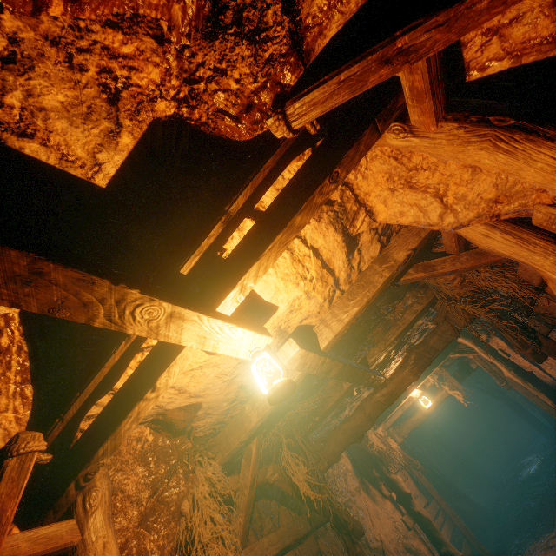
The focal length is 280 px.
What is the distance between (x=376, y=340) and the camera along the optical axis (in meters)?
5.27

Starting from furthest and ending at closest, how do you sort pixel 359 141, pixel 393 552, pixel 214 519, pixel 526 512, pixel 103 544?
1. pixel 526 512
2. pixel 393 552
3. pixel 214 519
4. pixel 103 544
5. pixel 359 141

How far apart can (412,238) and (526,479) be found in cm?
1642

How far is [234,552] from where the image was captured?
2.81 m

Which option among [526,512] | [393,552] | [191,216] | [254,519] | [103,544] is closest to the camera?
[191,216]

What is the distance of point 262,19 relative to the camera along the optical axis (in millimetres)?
1265

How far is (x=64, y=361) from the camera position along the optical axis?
6.70ft

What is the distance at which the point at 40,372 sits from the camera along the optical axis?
1881 millimetres

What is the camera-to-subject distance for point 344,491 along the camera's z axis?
6246 millimetres

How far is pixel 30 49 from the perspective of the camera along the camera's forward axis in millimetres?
1114

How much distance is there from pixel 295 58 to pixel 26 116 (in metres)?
1.25

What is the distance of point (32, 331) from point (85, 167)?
1.12 meters

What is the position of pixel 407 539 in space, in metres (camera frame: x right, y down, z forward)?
(2.94, 5.91, 6.29)

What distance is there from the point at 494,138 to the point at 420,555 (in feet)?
27.8

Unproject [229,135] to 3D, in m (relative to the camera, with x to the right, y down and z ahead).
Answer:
(-0.28, -0.83, 1.62)

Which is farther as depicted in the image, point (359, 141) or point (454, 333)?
point (454, 333)

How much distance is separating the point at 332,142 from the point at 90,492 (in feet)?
11.3

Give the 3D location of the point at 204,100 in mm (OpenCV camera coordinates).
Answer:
(-395, -957, 1497)

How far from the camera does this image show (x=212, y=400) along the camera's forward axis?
3371 mm

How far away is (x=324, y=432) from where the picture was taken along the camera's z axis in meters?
6.80

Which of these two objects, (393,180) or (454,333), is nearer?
(393,180)

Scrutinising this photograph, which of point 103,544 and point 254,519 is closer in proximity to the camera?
point 103,544

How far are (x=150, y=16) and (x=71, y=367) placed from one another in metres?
2.28
